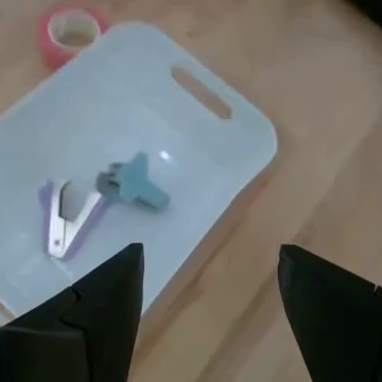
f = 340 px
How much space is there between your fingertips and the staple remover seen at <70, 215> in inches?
6.7
